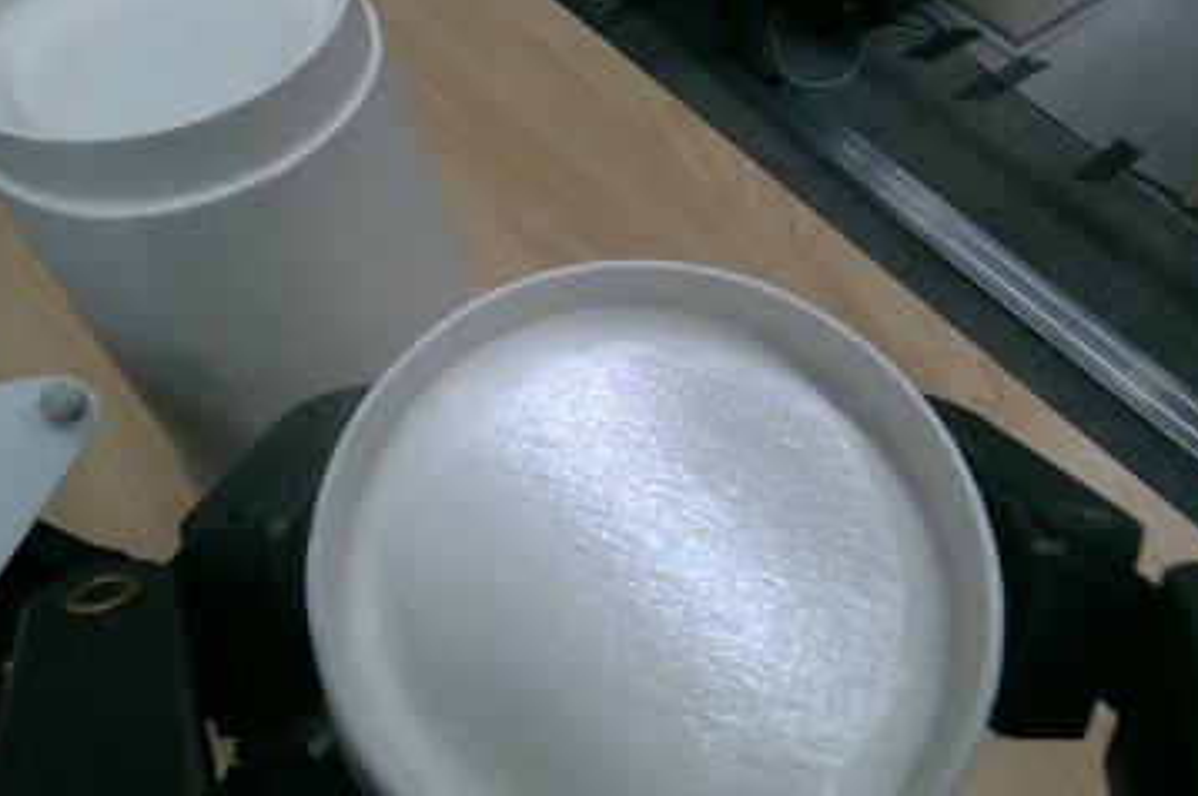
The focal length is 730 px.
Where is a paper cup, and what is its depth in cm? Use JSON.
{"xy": [185, 128], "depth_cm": 9.8}
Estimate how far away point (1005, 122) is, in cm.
134.3
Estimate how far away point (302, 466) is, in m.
0.08
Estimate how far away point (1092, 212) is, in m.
1.24
